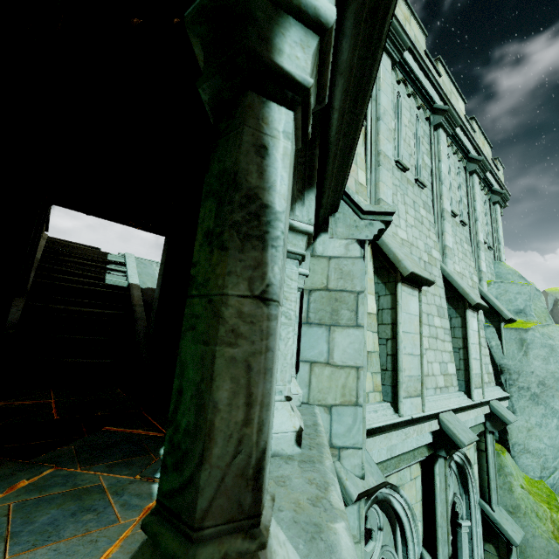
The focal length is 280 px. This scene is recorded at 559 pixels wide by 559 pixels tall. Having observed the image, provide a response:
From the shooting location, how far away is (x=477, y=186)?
10562mm

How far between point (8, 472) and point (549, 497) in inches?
447

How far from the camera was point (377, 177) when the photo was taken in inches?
226

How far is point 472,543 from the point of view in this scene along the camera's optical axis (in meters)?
6.66

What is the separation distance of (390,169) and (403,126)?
90.4 inches

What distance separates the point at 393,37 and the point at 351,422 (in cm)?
802

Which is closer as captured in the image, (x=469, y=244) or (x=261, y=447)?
(x=261, y=447)

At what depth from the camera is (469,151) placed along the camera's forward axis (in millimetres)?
10453

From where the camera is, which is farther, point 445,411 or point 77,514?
point 445,411

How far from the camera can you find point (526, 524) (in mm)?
6793

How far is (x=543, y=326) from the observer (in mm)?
8695

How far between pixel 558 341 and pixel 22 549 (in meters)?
12.1

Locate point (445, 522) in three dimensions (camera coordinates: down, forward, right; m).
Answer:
(4.40, 5.06, 3.00)

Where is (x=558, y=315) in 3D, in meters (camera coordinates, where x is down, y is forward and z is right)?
(5.17, 39.84, 39.78)

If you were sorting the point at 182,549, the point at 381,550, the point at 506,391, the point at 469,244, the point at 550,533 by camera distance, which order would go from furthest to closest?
1. the point at 469,244
2. the point at 506,391
3. the point at 550,533
4. the point at 381,550
5. the point at 182,549

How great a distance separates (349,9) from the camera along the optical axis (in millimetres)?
1242

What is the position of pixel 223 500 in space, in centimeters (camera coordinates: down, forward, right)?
(41, 52, -10)

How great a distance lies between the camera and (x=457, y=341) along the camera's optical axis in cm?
690

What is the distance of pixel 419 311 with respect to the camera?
16.9ft

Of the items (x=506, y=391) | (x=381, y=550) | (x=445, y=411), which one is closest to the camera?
(x=381, y=550)

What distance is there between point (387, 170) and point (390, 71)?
2.74 metres

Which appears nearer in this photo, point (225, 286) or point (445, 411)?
point (225, 286)

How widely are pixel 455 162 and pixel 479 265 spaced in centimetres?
371
